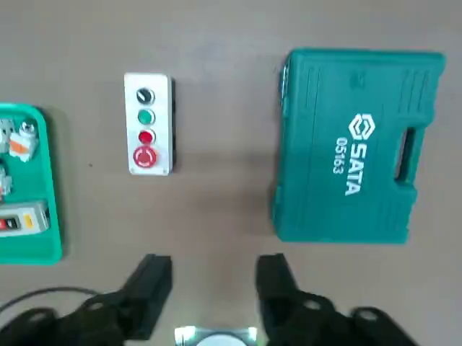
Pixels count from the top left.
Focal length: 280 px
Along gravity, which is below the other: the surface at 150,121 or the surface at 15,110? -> surface at 15,110
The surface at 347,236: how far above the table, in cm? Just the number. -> 6.7
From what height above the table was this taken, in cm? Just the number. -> 54.5
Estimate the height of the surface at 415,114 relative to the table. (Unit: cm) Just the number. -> 6.5
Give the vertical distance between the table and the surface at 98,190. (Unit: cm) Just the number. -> 0.0
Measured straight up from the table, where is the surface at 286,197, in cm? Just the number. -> 7.0
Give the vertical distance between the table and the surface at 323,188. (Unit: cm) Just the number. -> 6.8
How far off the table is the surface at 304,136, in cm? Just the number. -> 6.8
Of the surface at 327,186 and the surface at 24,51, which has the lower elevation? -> surface at 24,51
